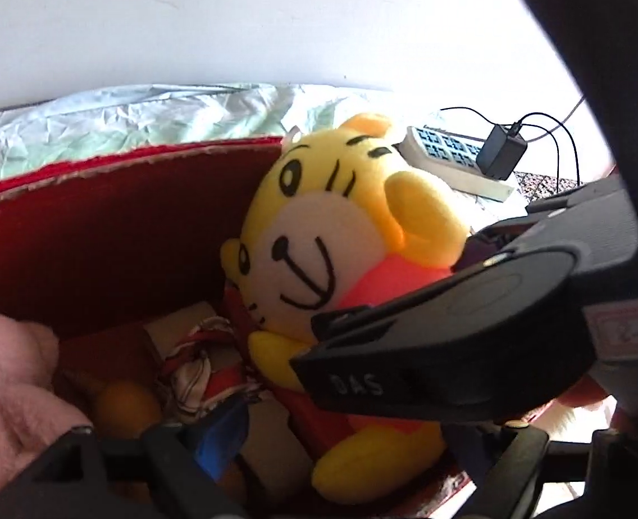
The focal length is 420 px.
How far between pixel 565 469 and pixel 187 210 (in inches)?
8.22

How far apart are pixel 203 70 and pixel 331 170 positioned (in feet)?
1.395

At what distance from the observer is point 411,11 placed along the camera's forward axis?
1.826 feet

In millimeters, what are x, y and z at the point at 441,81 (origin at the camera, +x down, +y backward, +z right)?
(-327, -687, 214)

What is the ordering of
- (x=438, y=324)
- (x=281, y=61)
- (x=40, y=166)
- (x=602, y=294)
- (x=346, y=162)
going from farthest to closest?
(x=281, y=61) > (x=40, y=166) > (x=346, y=162) > (x=438, y=324) > (x=602, y=294)

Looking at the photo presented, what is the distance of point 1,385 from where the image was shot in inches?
4.72

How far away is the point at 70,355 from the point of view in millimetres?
223

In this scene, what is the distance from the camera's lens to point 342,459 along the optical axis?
0.161m

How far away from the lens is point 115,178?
180 millimetres

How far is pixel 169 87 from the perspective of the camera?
18.84 inches

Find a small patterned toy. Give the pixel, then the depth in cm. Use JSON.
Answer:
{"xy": [206, 373], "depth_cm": 21.3}

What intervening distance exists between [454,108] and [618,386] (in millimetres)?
756

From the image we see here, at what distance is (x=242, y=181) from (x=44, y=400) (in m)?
0.152

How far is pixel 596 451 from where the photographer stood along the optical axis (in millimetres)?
72

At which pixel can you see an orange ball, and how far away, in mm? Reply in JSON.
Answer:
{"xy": [127, 406], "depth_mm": 186}

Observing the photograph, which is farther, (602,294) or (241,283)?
(241,283)

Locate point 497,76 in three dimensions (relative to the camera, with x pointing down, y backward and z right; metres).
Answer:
(-0.372, -0.719, 0.342)

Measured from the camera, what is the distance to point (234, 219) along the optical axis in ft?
0.806
